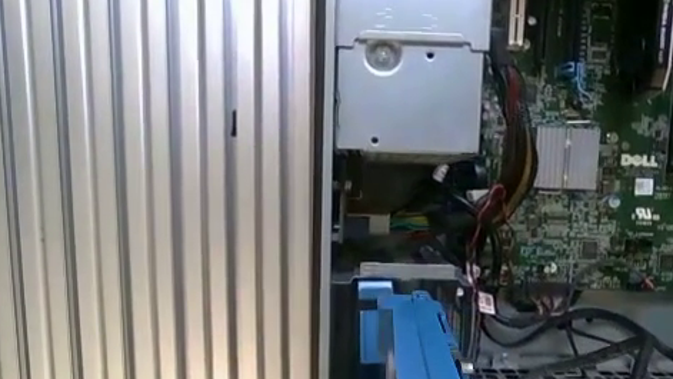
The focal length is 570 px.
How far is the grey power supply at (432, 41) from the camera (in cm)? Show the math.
Actual size ~ 6.6 cm
Opposite edges: (337, 38), (488, 43)
Size in pixels = sqrt((488 - 337)**2 + (43 - 38)**2) = 151 px
Depth = focal length * actual size / size in pixels = 570 * 6.6 / 151 = 24.9 cm
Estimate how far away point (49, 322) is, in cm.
42.8
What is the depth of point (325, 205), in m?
0.25
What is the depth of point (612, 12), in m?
0.39
